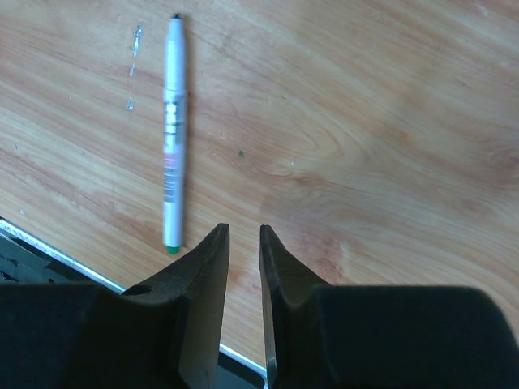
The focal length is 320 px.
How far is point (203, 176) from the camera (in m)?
0.171
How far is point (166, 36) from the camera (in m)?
0.141
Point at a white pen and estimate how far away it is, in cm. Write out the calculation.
Pixel: (175, 95)
Edge pixels: (165, 133), (186, 133)
Apparent size = 186 − 165 = 21 px
Physical size ≈ 1.0 cm
Distance from the camera = focal length × physical size ÷ apparent size = 320 × 1.0 ÷ 21 = 15.2 cm
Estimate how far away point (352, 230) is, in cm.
15.9
